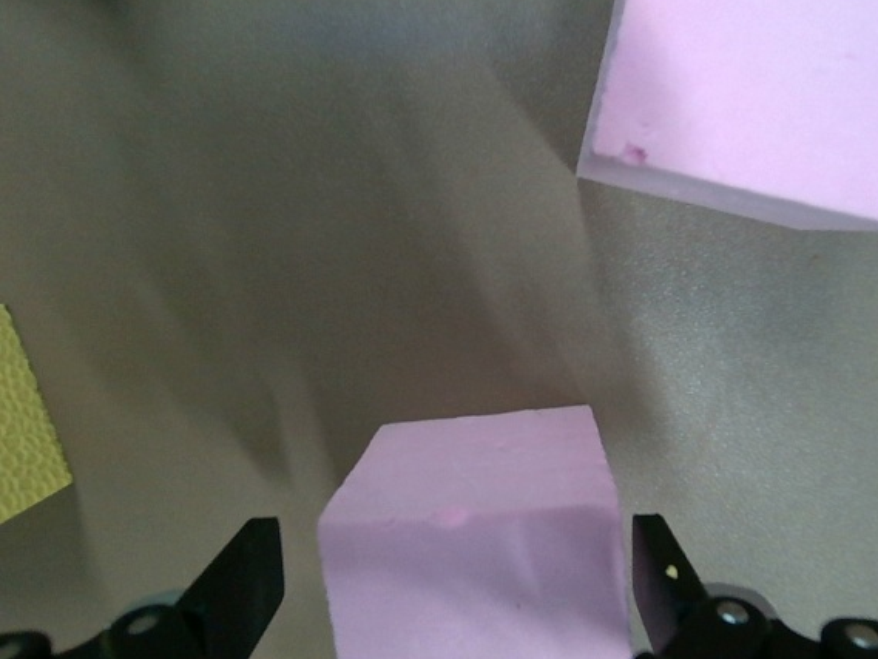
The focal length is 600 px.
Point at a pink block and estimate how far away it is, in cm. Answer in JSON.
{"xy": [471, 534], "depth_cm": 11.4}
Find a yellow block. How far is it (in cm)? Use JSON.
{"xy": [33, 462], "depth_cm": 17.5}
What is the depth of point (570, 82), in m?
0.158
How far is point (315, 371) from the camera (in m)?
0.174
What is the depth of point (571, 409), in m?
0.168
